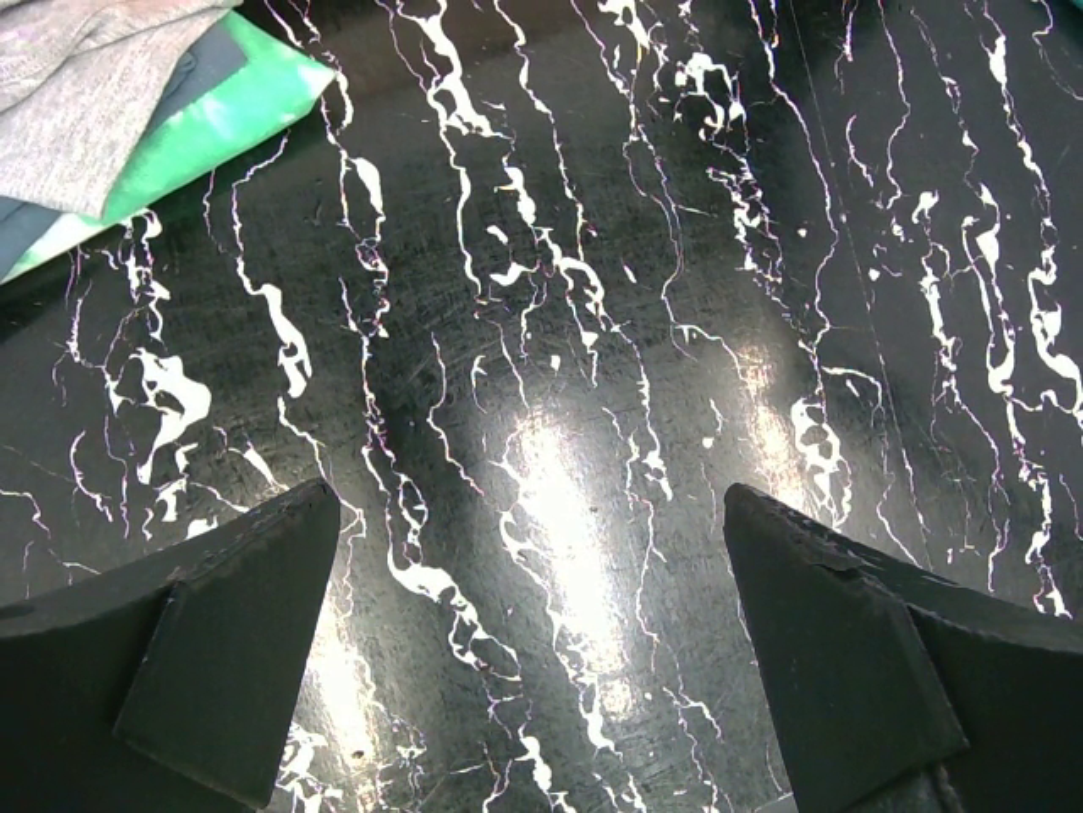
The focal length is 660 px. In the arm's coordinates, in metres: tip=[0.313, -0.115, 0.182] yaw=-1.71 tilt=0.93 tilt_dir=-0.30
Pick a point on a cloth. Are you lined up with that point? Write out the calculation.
Cloth: at (88, 66)
Spot straight below the gripper: (462, 467)
Error right in the picture ≈ -0.147 m
Error up in the picture ≈ 0.150 m
Picture right, in the arm's axes = (cos(yaw), sin(yaw)) = (cos(-1.71), sin(-1.71)) = (-0.139, -0.990)
Picture up, in the arm's axes = (-sin(yaw), cos(yaw)) = (0.990, -0.139)
Move = error right * picture right + error up * picture up = -0.147 * (-0.139, -0.990) + 0.150 * (0.990, -0.139) = (0.169, 0.125) m
Target = tip + move = (0.313, -0.115) + (0.169, 0.125) = (0.482, 0.010) m
Length of the move = sqrt(0.169^2 + 0.125^2) = 0.210 m
Lined up (within 0.02 m)? 0.210 >= 0.02, so no
